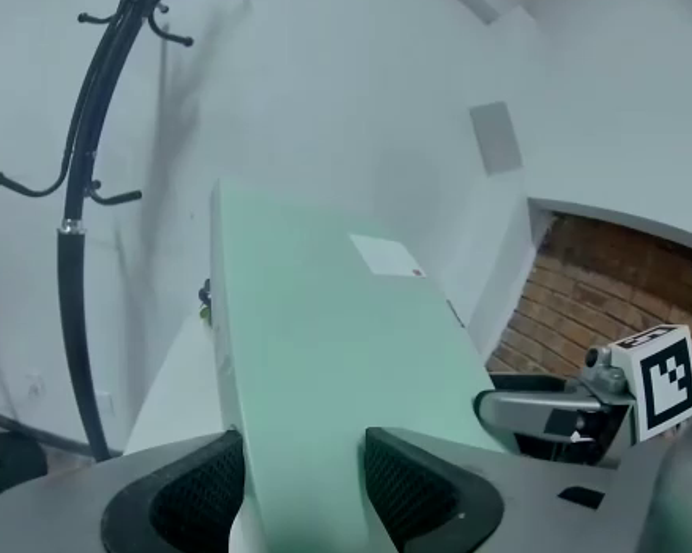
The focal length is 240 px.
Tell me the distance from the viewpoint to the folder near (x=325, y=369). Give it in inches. 4.1 inches
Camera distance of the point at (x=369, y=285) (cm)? 15.3 centimeters
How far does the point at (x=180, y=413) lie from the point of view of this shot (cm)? 25.7 centimeters
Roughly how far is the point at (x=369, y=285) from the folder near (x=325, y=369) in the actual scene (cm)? 6.6 centimeters
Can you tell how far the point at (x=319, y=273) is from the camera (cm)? 13.7 centimeters
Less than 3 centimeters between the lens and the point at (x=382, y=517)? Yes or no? no
